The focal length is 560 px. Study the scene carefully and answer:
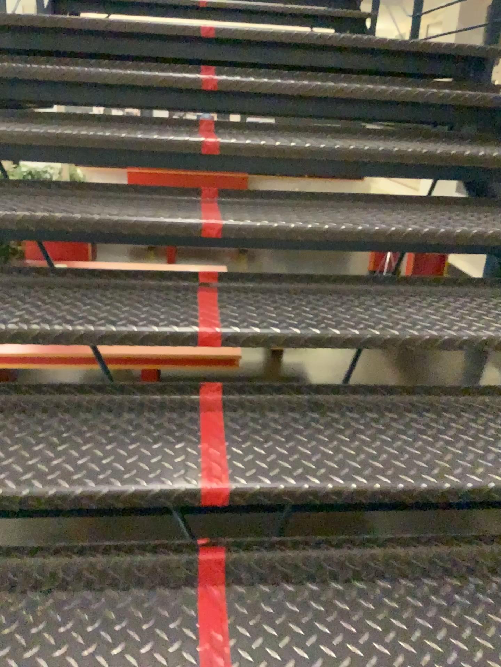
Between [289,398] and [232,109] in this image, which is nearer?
[289,398]

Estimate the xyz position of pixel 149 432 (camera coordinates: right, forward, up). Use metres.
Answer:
(-0.20, 1.12, -0.21)

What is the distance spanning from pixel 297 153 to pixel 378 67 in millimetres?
801

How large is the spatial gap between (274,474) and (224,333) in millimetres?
324

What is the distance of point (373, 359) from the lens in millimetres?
1295

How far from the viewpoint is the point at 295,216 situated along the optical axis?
57.3 inches

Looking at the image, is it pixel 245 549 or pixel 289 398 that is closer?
pixel 245 549

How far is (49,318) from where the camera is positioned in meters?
1.21

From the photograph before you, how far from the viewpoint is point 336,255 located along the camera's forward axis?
1567mm

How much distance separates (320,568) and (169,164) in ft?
3.72

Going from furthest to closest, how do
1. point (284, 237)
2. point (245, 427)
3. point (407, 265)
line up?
point (407, 265)
point (284, 237)
point (245, 427)

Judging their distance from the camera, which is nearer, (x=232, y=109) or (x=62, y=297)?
(x=62, y=297)

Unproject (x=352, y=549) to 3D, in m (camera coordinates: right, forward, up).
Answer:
(0.20, 1.07, -0.43)

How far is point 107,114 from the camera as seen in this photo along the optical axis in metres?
1.82

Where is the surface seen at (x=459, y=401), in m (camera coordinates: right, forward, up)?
(0.48, 1.29, -0.17)

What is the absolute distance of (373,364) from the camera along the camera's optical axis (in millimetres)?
1299

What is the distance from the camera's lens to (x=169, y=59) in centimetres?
206

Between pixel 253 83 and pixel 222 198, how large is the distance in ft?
2.15

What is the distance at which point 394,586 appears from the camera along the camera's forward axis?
1011 millimetres

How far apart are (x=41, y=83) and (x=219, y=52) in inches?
25.5

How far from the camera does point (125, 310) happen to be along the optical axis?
126cm

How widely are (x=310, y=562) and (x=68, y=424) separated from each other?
55 cm

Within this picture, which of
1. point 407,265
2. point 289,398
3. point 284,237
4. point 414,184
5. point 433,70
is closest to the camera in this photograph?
point 289,398
